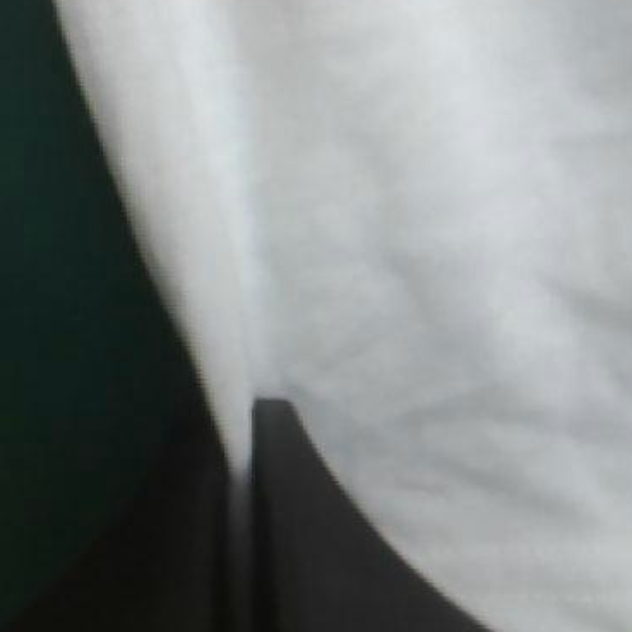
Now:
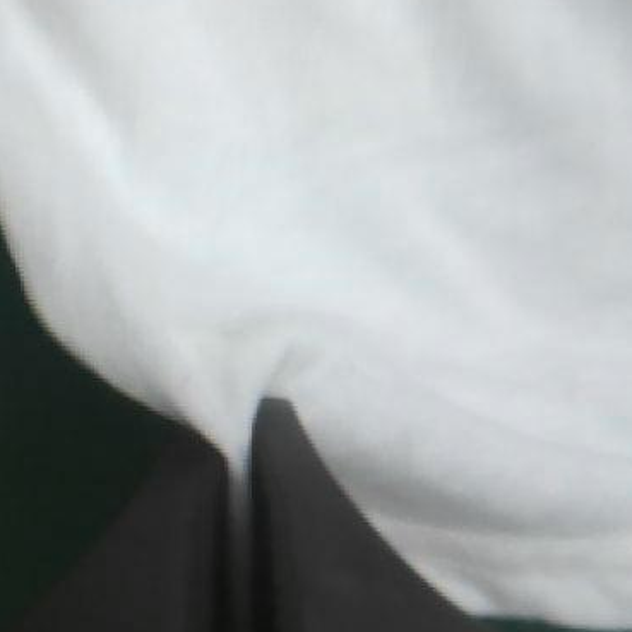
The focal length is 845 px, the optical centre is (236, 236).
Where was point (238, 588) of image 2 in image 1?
on the gripper
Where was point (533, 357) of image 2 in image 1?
out of view
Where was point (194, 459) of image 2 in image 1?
on the gripper
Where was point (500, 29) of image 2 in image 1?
out of view
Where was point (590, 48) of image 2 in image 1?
out of view
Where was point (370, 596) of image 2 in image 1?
on the gripper
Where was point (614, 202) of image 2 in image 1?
out of view
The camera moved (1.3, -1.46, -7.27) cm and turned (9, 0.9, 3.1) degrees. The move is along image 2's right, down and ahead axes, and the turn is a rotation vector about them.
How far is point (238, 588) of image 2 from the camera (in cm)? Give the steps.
Same point in image 1: it moves with the camera, so can't triangulate
Estimated depth ≈ 11.0 cm
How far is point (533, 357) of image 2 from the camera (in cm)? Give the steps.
Same point in image 1: out of view, so can't triangulate
Estimated depth ≈ 16.6 cm
